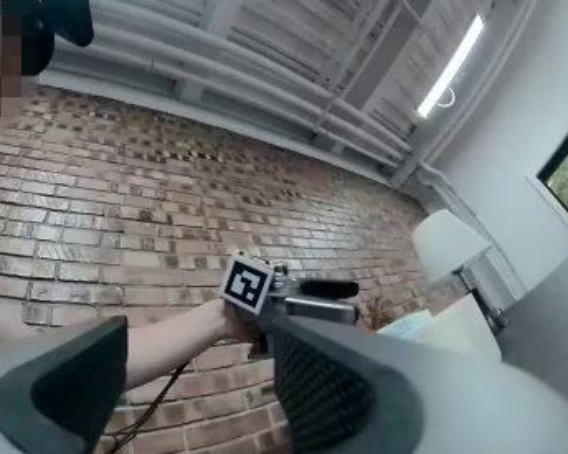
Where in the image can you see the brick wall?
(80, 202)

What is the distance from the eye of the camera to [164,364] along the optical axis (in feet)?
0.902

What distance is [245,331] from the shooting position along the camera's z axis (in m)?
0.308

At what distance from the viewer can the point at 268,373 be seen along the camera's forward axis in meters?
0.738

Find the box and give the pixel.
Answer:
(436, 327)

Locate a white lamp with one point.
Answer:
[456, 248]

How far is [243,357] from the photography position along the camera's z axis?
71.8cm
